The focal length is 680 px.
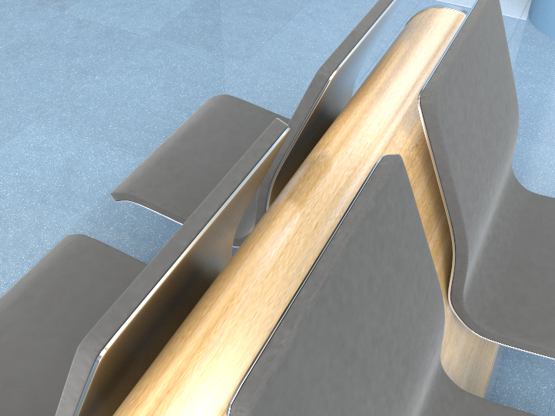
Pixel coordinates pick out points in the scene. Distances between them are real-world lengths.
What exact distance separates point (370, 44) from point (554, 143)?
1.31 m

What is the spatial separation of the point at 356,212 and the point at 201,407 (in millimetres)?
319

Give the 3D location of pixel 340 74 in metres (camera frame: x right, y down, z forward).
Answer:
(0.12, -0.26, 1.30)

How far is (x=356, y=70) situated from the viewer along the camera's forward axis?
64.7 inches

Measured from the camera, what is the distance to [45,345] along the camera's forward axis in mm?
1359

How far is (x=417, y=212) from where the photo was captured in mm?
1069

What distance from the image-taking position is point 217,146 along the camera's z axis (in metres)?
1.83

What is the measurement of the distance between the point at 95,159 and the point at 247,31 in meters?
1.08

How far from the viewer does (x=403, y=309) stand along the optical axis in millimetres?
1023

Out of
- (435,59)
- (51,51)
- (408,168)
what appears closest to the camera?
(408,168)

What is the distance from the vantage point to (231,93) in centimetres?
275

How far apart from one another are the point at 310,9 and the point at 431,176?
219 cm

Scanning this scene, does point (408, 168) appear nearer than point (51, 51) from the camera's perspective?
Yes

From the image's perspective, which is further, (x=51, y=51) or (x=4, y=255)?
(x=51, y=51)

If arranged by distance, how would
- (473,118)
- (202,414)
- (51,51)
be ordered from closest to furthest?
1. (202,414)
2. (473,118)
3. (51,51)

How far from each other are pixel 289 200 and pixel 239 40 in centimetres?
210

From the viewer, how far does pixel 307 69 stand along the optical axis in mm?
2888

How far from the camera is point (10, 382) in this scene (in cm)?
130

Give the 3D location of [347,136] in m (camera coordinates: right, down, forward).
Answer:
(0.13, -0.13, 1.22)

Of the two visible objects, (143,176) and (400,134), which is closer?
(400,134)

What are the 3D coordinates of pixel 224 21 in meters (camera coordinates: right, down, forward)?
(-0.25, -0.88, 3.20)

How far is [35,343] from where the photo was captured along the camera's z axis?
136 cm

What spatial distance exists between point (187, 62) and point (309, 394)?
2323mm
